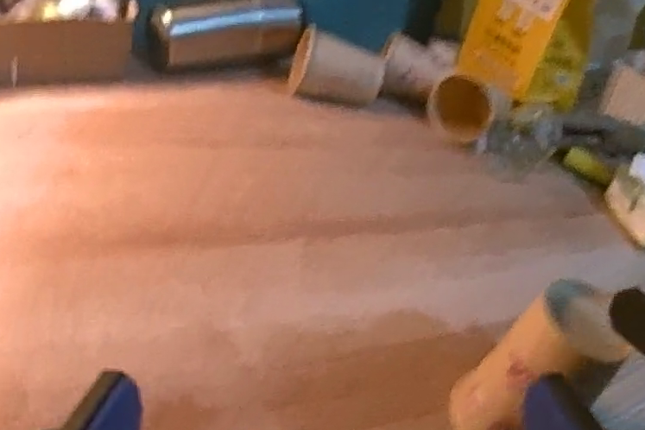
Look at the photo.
Checking: how far is the beige paper cup near (332, 68) from my camera right now? [inches]
19.3 in
What is the longest dimension of the beige paper cup near (332, 68)? [inches]
3.6 in
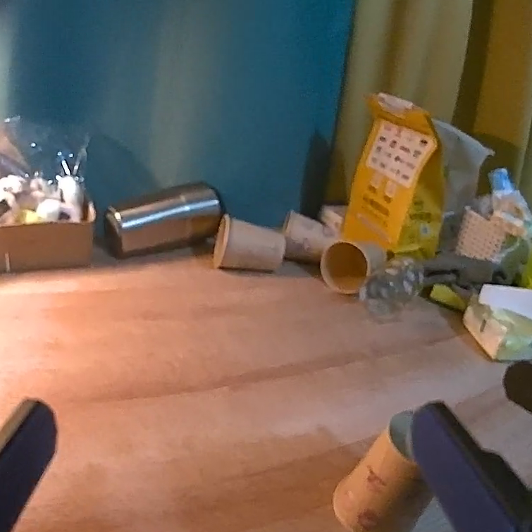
Checking: how far is the beige paper cup near (250, 247) from my camera right now? [inches]
21.9 in
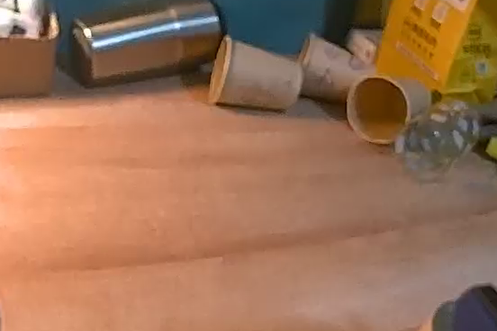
Checking: how far is the beige paper cup near (250, 76) from my camera right now? [inches]
21.5 in
